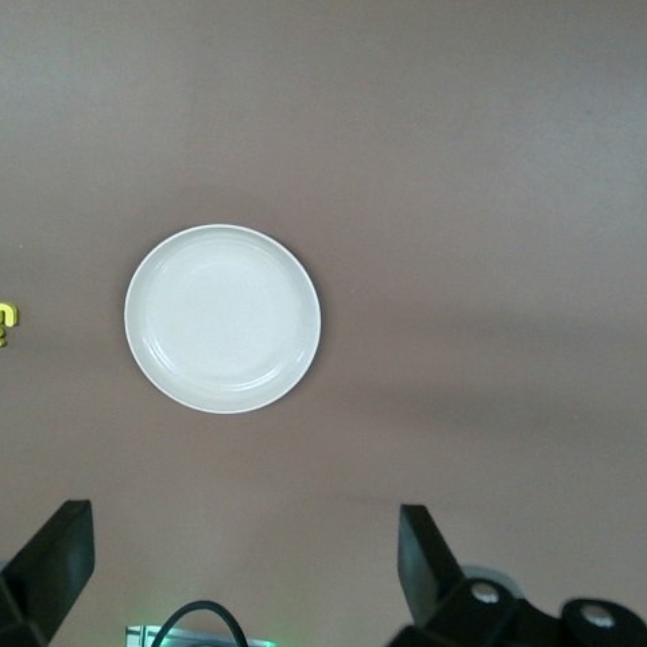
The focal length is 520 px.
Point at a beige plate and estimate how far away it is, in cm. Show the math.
Position in the image: (224, 320)
Edges: (124, 318), (321, 318)
Apparent size = 321 - 124 = 197 px
Real size ≈ 20.0 cm
Depth = focal length × real size / apparent size = 520 × 20.0 / 197 = 52.8 cm
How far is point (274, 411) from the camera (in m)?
0.580
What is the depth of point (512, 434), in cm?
58.0
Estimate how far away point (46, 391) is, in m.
0.581
